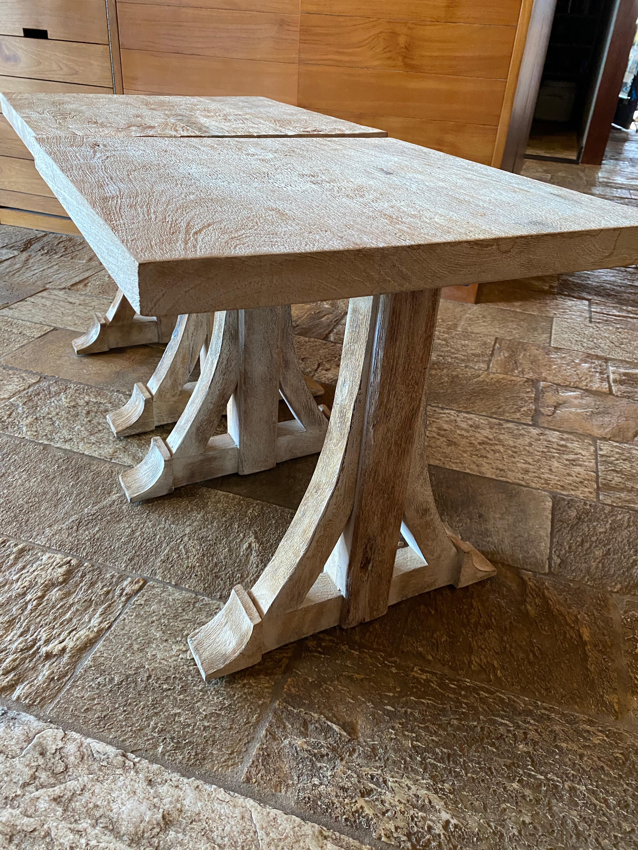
What does the vertical support post seen at 387,450 measure lengthwise, in m? ~0.61 meters
What does the wooden slat seen at 407,45 measure lengthwise, in m? ~0.74 meters
Do you know how wide the stone paver seen at 169,687 is, in m? ~0.31 meters
Would the wooden slat seen at 407,45 go between two walls 0.099 meters apart? Reply YES or NO. NO
how far is it the vertical support post seen at 387,450 to the wooden slat seen at 407,45
Answer in m. ~2.07 meters
Exceeds 0.2 meters in width: the vertical support post seen at 387,450? Reply YES or NO. NO
